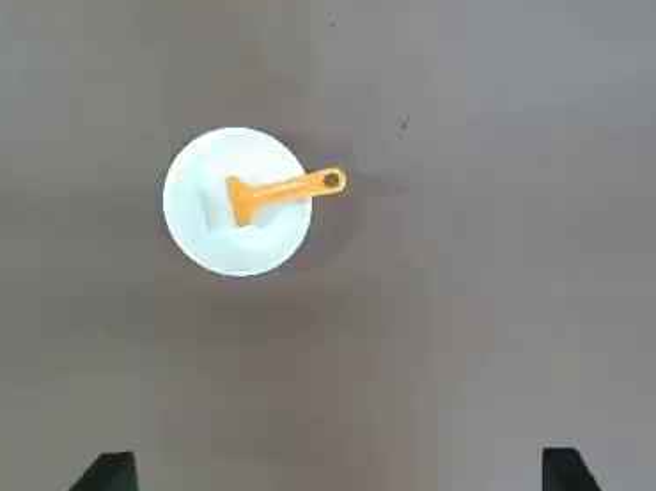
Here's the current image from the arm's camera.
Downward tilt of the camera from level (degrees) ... 77
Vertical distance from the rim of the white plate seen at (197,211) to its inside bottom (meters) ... 0.034
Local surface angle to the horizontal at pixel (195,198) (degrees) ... 51
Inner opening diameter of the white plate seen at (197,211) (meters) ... 0.109
